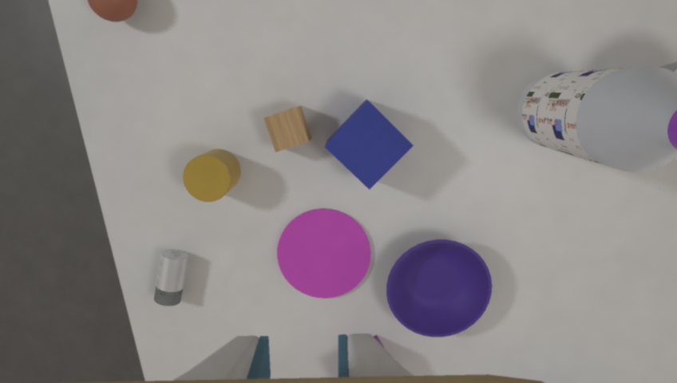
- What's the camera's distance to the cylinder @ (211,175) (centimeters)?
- Estimated at 41.3 cm.
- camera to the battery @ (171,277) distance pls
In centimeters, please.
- About 45.4 cm.
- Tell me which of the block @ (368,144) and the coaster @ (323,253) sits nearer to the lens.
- The block is closer.
